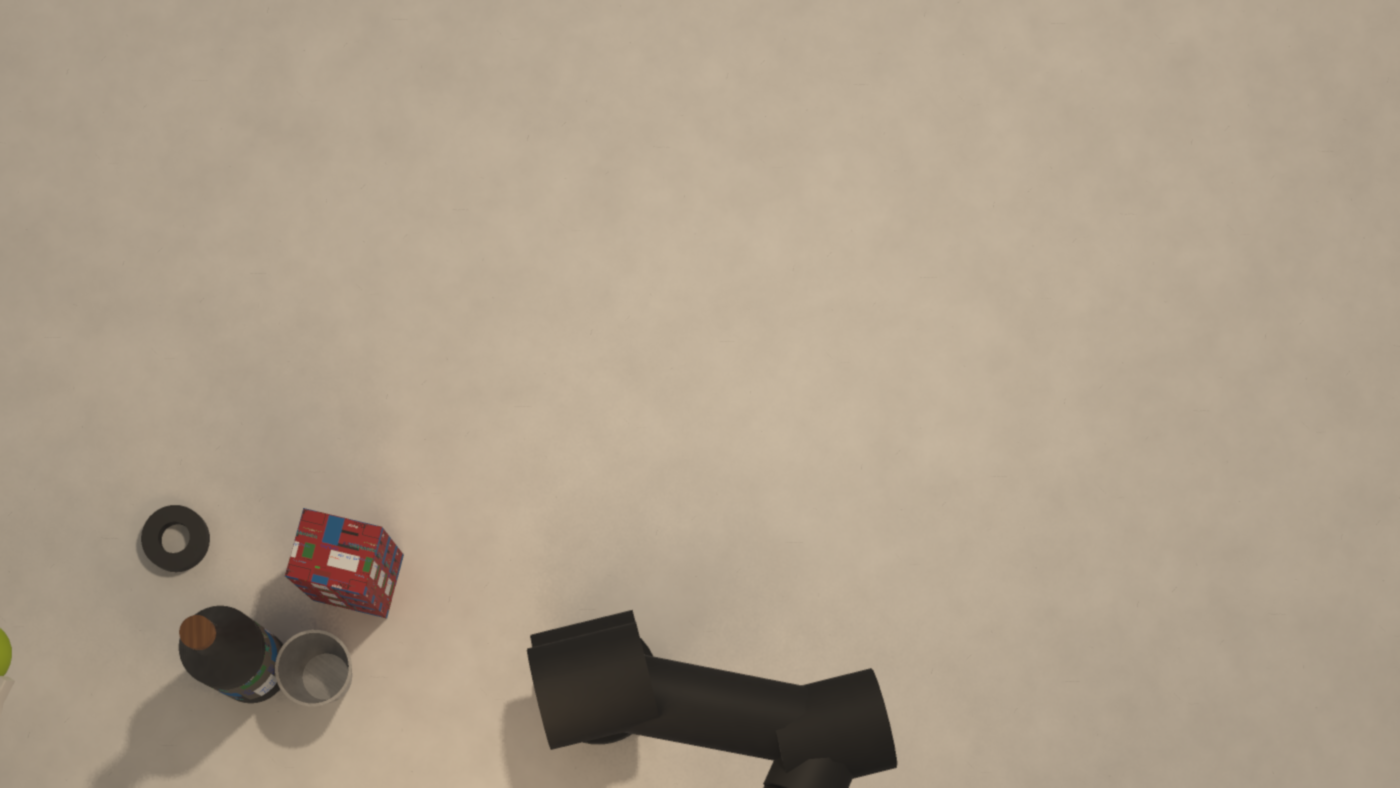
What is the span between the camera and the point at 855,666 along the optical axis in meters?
2.66

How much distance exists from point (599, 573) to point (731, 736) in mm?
379

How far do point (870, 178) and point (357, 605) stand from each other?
695 millimetres

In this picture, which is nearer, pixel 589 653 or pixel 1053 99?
pixel 589 653

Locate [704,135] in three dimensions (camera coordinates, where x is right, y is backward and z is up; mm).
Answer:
(5, -2775, 272)

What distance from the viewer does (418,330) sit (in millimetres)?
2733

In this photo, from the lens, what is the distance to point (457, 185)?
2.77 metres

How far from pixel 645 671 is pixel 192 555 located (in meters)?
0.59

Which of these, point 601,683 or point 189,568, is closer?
point 601,683

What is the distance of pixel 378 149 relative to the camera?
9.097 ft

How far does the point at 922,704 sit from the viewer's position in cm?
265.3

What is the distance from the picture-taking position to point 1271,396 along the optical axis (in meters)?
2.72

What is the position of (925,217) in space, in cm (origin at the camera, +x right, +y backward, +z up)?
(23.6, -275.7, 18.5)

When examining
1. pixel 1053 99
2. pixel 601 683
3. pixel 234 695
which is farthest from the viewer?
pixel 1053 99

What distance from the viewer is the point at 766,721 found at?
234.7cm

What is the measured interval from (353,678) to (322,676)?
0.03 m

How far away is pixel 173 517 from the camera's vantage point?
267.4 cm
